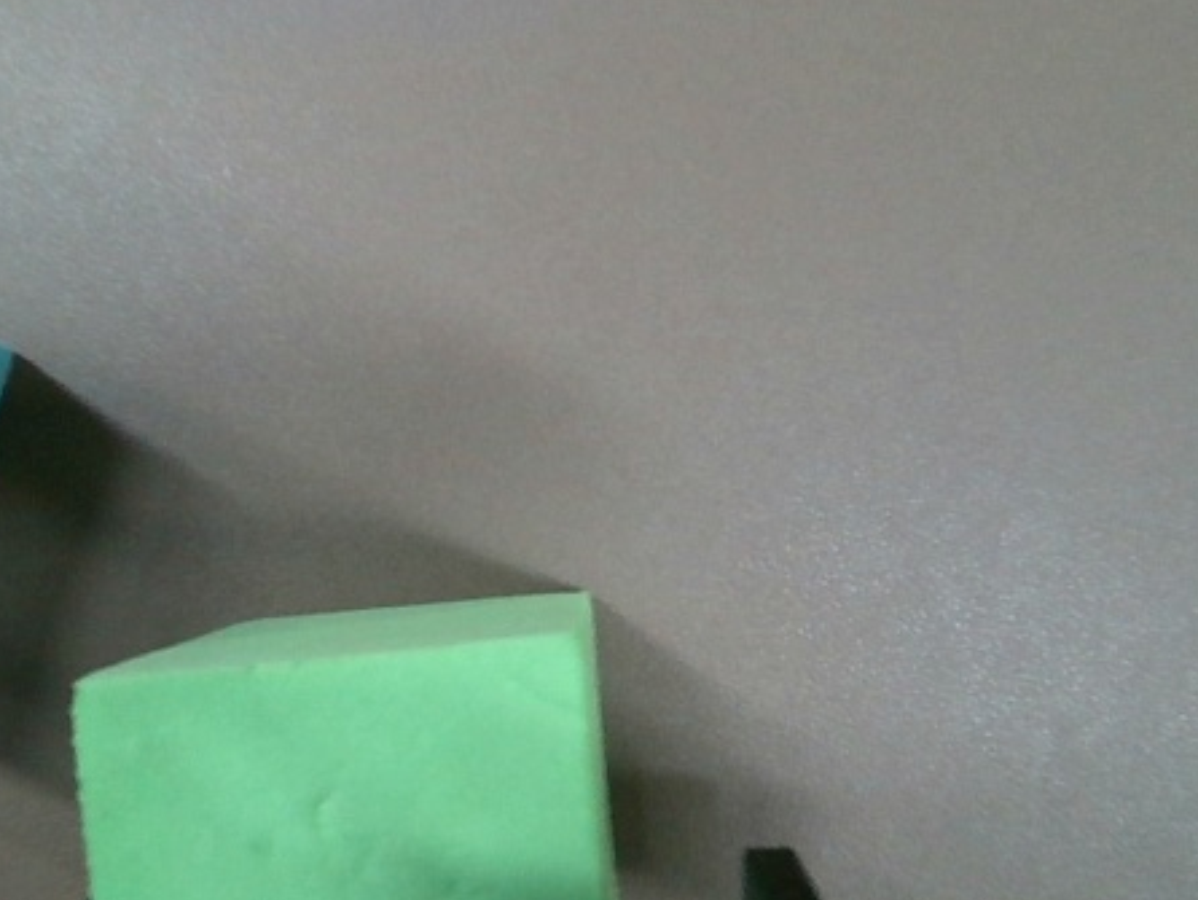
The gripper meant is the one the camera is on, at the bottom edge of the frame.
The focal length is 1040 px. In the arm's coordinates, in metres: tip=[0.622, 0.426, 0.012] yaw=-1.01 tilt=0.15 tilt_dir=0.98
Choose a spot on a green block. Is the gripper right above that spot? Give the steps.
Green block: at (353, 877)
Spot straight below the gripper: (464, 871)
Gap right in the image ≈ -0.006 m
Gap up in the image ≈ 0.017 m
Image right, in the arm's axes = (cos(yaw), sin(yaw)) = (cos(-1.01), sin(-1.01)) = (0.532, -0.847)
Image up, in the arm's axes = (-sin(yaw), cos(yaw)) = (0.847, 0.532)
Move = gap right · image right + gap up · image up = -0.006 · (0.532, -0.847) + 0.017 · (0.847, 0.532) = (0.011, 0.014) m
Goal = tip + move = (0.622, 0.426) + (0.011, 0.014) = (0.633, 0.440) m
Distance to move = √(0.011² + 0.014²) = 0.018 m
Lined up (within 0.02 m)? 0.018 < 0.02, so yes
